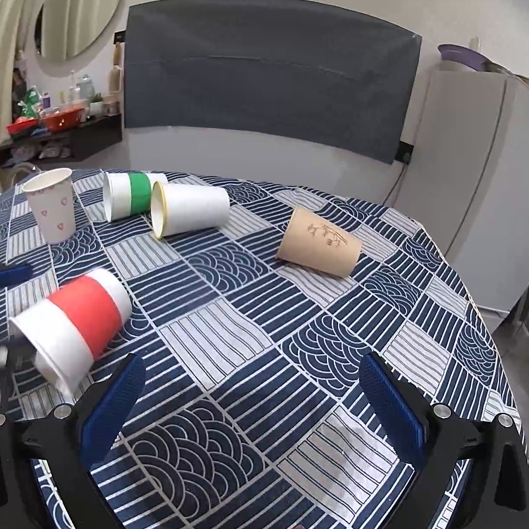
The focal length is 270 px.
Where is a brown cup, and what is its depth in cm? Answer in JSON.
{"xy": [313, 242], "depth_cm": 27.0}
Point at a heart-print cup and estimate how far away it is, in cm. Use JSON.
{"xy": [49, 191], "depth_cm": 24.0}
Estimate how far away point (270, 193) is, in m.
0.455
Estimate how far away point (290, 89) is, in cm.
76.9
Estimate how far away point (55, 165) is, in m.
0.847
